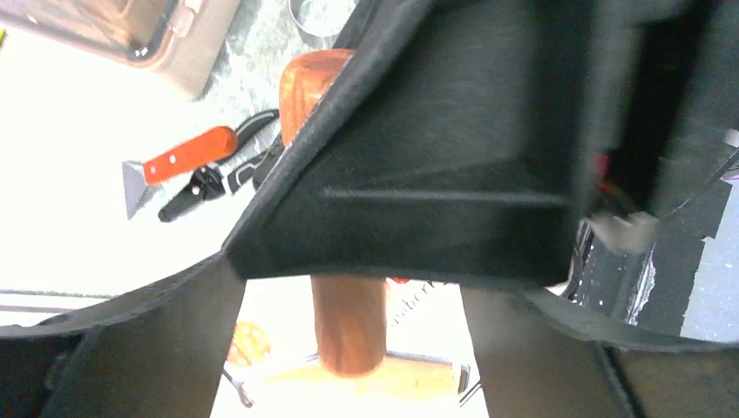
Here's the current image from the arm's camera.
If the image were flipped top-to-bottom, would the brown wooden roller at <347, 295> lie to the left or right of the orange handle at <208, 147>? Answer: right
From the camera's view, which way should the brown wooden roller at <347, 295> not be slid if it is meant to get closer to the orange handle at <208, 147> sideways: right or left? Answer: right
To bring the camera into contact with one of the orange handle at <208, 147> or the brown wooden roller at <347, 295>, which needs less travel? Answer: the brown wooden roller
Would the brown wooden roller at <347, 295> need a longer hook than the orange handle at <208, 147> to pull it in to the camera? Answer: no
